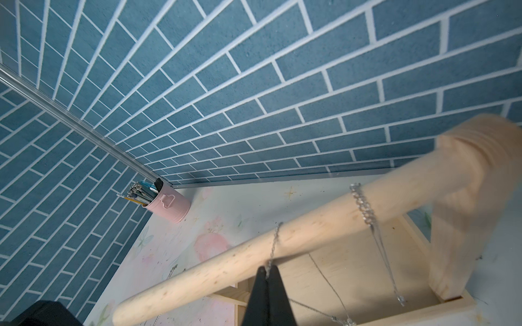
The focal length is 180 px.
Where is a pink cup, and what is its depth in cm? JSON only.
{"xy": [169, 205], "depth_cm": 59.3}
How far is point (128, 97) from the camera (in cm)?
46.4
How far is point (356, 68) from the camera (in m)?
0.250
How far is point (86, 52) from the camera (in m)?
0.388
